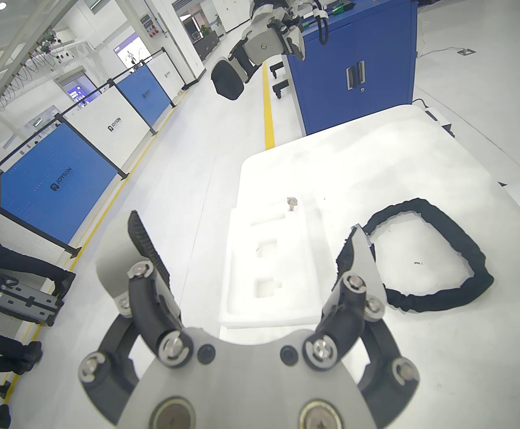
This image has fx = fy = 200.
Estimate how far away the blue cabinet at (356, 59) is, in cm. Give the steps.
True span: about 64.0 cm
Opposite edges: (292, 79), (416, 41)
Span in the image = sqrt((416 - 292)^2 + (79 - 41)^2) = 130 px
Distance from the camera = focal length * true span / span in the image = 200 * 64.0 / 130 = 98.5 cm
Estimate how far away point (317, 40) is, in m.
0.877
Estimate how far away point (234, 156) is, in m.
2.111
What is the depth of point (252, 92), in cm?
304.5
